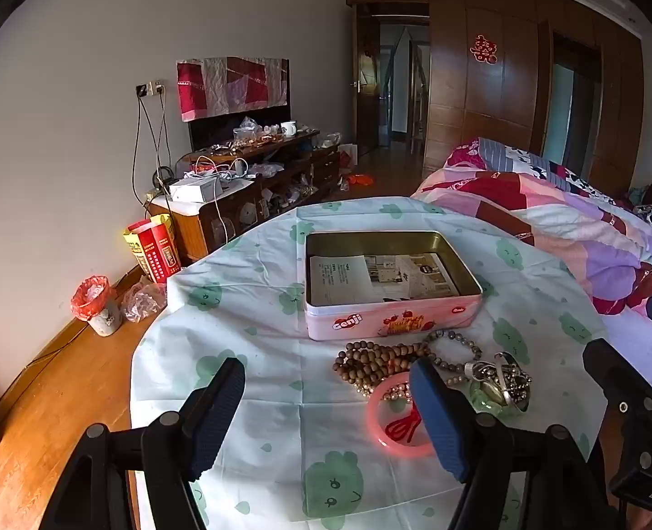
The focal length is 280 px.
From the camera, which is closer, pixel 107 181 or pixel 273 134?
pixel 107 181

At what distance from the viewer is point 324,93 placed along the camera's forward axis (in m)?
2.378

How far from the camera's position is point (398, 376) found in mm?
227

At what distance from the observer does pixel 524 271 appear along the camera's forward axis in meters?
0.373

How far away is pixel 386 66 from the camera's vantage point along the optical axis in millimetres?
3464

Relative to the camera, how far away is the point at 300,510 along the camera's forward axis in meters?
0.136

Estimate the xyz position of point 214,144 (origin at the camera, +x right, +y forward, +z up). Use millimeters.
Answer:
(-643, 1441, 716)

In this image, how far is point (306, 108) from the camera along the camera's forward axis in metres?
2.195

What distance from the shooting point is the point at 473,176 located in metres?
0.923

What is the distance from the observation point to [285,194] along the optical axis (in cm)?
178.7

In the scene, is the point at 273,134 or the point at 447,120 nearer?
the point at 273,134

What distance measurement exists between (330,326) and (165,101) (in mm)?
1562

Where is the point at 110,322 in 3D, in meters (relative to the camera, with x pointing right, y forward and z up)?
(-1.001, 0.996, -0.243)

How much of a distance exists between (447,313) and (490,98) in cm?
307.0

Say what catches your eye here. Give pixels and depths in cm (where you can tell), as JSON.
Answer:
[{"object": "grey bead bracelet", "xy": [455, 337]}, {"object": "patchwork quilt", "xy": [573, 230]}, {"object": "cluttered wooden cabinet", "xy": [250, 185], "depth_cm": 135.0}, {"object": "open pink tin", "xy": [390, 325], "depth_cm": 28.1}, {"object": "cloud-print cloth", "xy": [276, 430], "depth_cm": 19.3}, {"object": "brown wooden bead string", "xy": [374, 357]}]

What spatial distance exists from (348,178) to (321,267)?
2.224m

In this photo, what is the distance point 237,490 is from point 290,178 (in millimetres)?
1807

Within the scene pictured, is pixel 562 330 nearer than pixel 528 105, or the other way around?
pixel 562 330
